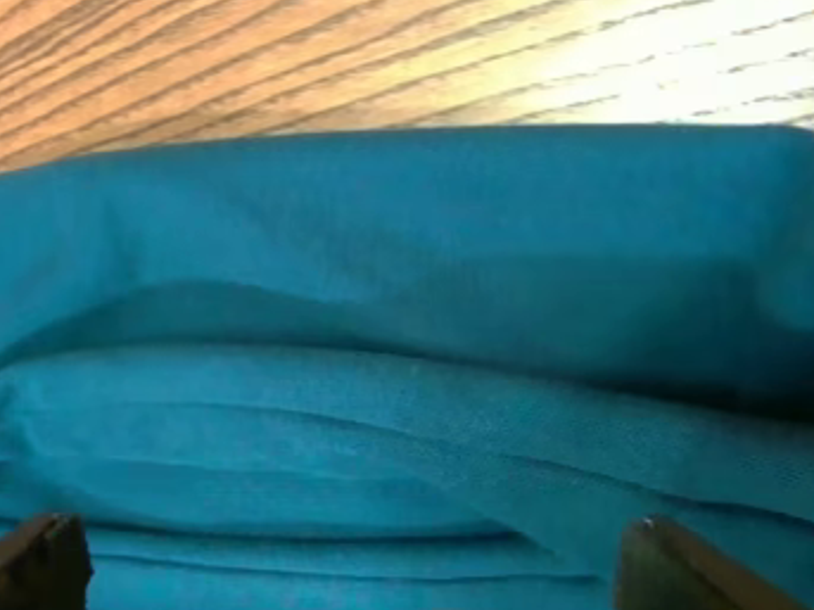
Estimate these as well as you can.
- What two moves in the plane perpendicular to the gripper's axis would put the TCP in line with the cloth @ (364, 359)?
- right by 0.3 cm, down by 3.4 cm
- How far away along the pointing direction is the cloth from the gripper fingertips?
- 10.3 cm
